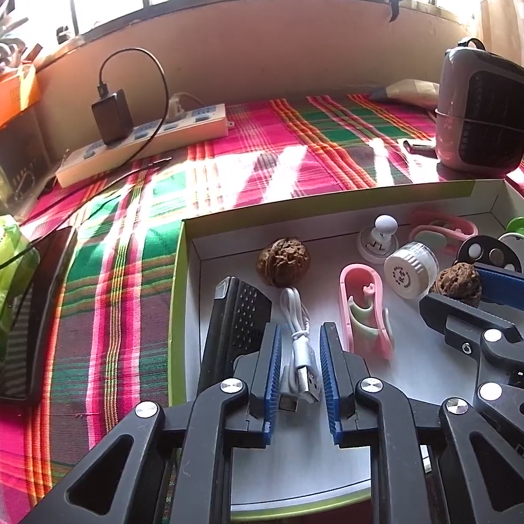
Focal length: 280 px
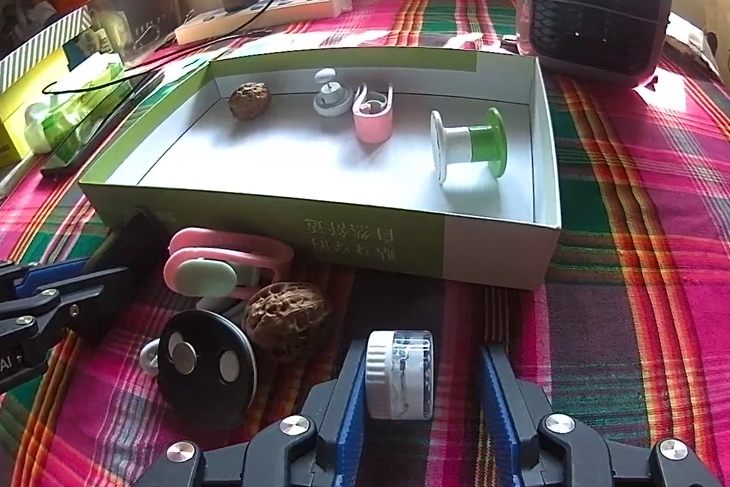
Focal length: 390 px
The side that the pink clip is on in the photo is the left.
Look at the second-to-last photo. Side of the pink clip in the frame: right.
